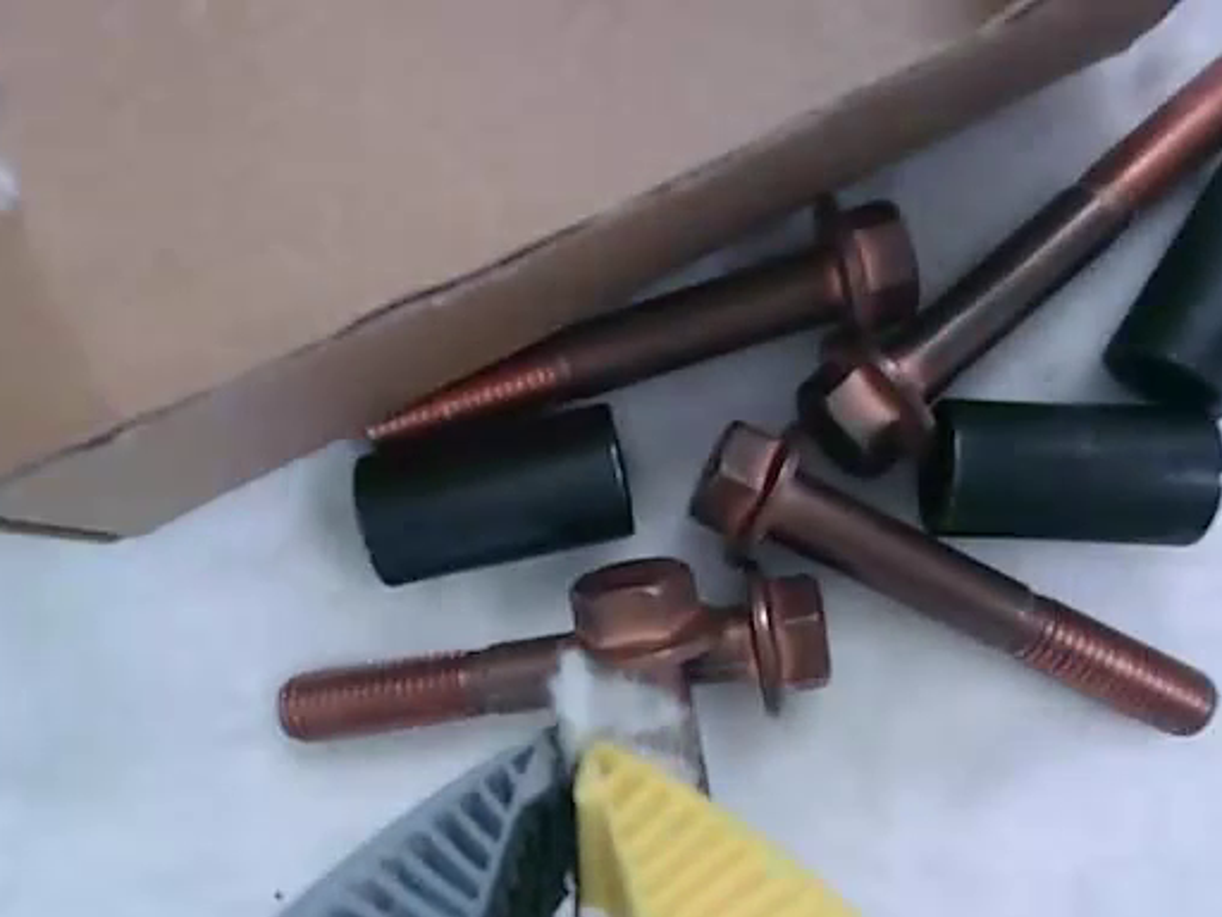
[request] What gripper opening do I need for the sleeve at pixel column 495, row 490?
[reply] 0.8 inches
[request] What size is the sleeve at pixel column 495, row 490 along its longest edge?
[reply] 1.5 inches
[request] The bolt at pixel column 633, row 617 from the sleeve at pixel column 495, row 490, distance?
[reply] 1.0 inches
